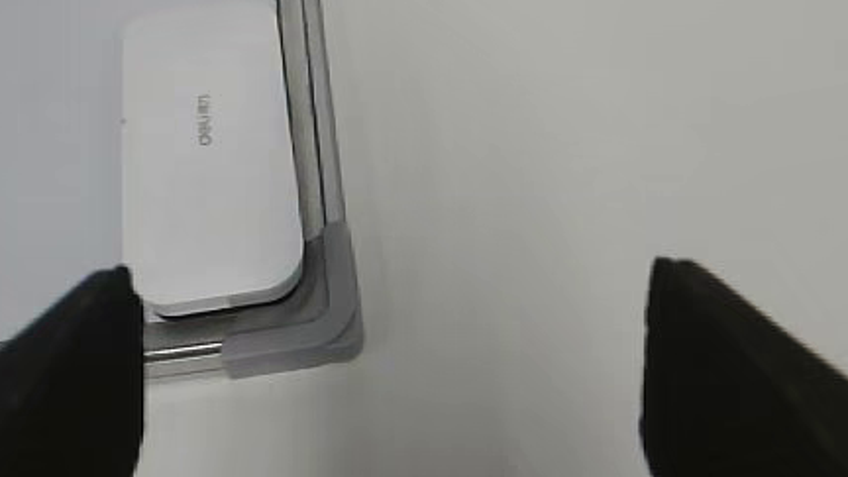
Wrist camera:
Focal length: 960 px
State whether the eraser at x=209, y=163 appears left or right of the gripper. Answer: left
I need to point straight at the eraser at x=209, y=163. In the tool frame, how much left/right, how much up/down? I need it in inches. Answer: It's 2.5 in to the left and 3.5 in down in the gripper's frame.
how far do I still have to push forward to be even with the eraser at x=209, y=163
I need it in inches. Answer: That'd be 8.9 in.
